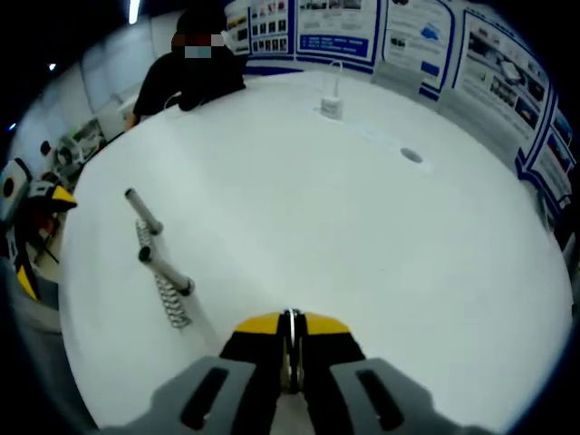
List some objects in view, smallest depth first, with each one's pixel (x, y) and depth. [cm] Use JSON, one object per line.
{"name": "metal rod", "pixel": [148, 256], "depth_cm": 8.5}
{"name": "metal spring", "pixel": [177, 315], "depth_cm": 11.6}
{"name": "metal rod", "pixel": [154, 226], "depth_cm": 15.7}
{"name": "white cylindrical object", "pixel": [331, 107], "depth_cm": 29.7}

